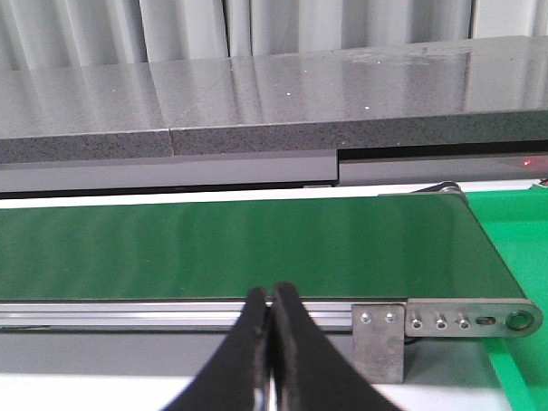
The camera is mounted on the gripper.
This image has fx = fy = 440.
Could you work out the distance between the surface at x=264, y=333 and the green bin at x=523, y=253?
434 mm
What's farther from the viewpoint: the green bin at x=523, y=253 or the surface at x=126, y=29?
the surface at x=126, y=29
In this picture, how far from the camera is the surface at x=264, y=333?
88 mm
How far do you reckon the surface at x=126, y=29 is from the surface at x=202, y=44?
206 mm
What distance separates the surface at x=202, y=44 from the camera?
1182 mm
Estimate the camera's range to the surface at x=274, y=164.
617 mm
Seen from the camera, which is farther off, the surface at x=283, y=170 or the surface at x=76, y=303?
the surface at x=283, y=170
